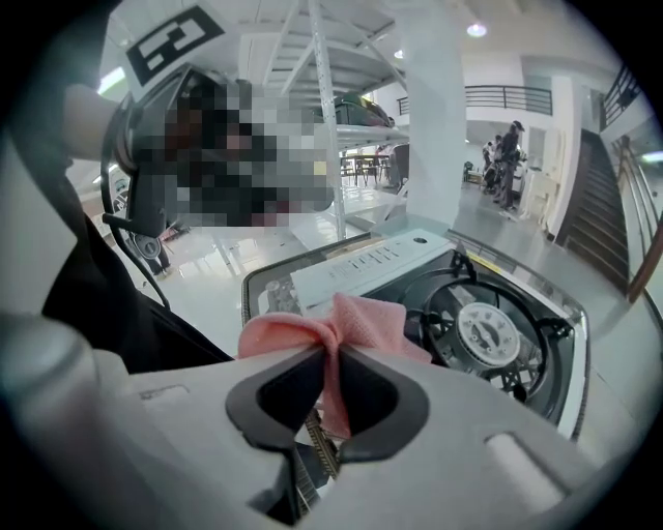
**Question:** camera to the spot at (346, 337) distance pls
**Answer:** About 4.2 in

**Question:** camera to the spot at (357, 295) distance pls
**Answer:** About 6.3 in

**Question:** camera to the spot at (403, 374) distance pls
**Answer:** About 2.4 in

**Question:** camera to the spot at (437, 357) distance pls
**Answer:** About 3.6 in

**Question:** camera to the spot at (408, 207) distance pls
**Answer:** About 33.7 in

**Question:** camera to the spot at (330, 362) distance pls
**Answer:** About 3.9 in

